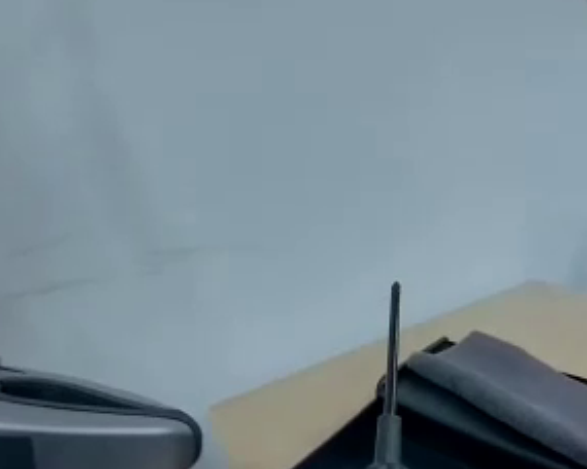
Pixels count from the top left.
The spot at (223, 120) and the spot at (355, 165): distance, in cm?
22.8
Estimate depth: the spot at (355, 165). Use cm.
56.1
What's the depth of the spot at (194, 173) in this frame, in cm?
46.2
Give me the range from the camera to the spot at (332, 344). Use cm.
54.4
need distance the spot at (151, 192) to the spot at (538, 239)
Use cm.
106.8
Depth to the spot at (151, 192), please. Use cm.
44.0
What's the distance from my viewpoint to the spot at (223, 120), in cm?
47.5
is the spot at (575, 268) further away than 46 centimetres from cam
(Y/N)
Y.
